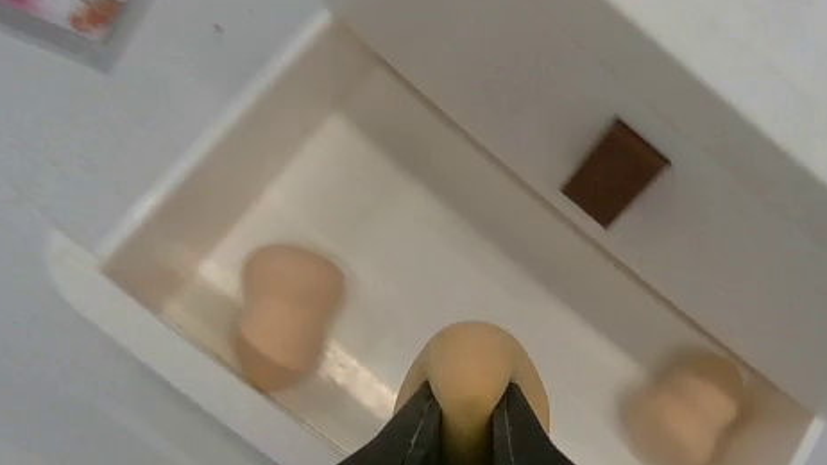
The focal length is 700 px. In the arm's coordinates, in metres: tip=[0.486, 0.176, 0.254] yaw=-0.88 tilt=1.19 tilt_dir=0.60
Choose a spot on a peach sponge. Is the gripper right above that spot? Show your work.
Peach sponge: pixel (469, 367)
Spot straight below the gripper: (470, 397)
Gap right in the picture ≈ -0.003 m
Gap up in the picture ≈ 0.003 m
Picture right, in the arm's axes = (cos(yaw), sin(yaw)) = (cos(-0.88), sin(-0.88)) = (0.637, -0.771)
Picture up, in the arm's axes = (-sin(yaw), cos(yaw)) = (0.771, 0.637)
Move = gap right × picture right + gap up × picture up = -0.003 × (0.637, -0.771) + 0.003 × (0.771, 0.637) = (0.000, 0.004) m
New position = tip + move = (0.486, 0.176) + (0.000, 0.004) = (0.486, 0.180) m
Length of the move = √(0.000² + 0.004²) = 0.004 m
Lined up (within 0.02 m)? 0.004 < 0.02, so yes
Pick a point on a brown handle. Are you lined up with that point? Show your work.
Brown handle: pixel (616, 172)
Spot straight below the gripper: (470, 397)
Gap right in the picture ≈ 0.048 m
Gap up in the picture ≈ 0.073 m
Picture right, in the arm's axes = (cos(yaw), sin(yaw)) = (cos(-0.88), sin(-0.88)) = (0.637, -0.771)
Picture up, in the arm's axes = (-sin(yaw), cos(yaw)) = (0.771, 0.637)
Move = gap right × picture right + gap up × picture up = 0.048 × (0.637, -0.771) + 0.073 × (0.771, 0.637) = (0.087, 0.009) m
New position = tip + move = (0.486, 0.176) + (0.087, 0.009) = (0.573, 0.185) m
Length of the move = √(0.087² + 0.009²) = 0.087 m
Lined up (within 0.02 m)? 0.087 ≥ 0.02, so no
